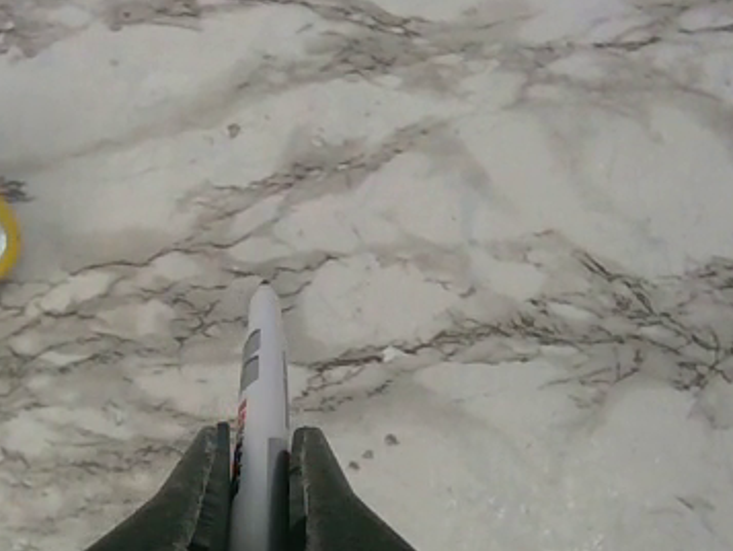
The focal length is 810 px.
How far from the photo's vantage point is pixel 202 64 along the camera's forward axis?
0.404m

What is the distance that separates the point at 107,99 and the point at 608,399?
0.900 feet

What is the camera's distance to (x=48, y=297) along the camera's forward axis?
362mm

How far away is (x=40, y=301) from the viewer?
362 mm

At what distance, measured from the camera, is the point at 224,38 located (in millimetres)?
409

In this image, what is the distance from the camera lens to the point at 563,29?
1.329 feet

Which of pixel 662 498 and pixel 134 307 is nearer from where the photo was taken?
pixel 662 498

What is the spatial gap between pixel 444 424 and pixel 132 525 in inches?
10.00

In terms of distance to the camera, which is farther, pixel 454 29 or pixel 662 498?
pixel 454 29

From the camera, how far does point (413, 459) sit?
33.3cm

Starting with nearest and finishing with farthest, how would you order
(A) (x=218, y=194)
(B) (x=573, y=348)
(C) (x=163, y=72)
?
(B) (x=573, y=348) → (A) (x=218, y=194) → (C) (x=163, y=72)

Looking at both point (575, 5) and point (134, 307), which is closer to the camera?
point (134, 307)

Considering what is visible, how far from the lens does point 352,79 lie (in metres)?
0.398

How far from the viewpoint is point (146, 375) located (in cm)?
34.8

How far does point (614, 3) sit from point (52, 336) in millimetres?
311

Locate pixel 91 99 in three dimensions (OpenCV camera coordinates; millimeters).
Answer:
(-137, -87, 399)

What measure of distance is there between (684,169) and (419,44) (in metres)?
0.136

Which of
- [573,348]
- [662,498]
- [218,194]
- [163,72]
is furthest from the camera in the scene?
[163,72]

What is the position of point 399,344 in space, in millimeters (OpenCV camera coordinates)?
(14, 30, 351)

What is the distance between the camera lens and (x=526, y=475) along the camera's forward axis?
330 mm

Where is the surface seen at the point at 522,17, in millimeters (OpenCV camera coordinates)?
(75, -124, 408)

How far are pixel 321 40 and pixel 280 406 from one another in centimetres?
28.9

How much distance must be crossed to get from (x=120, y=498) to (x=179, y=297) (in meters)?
0.093
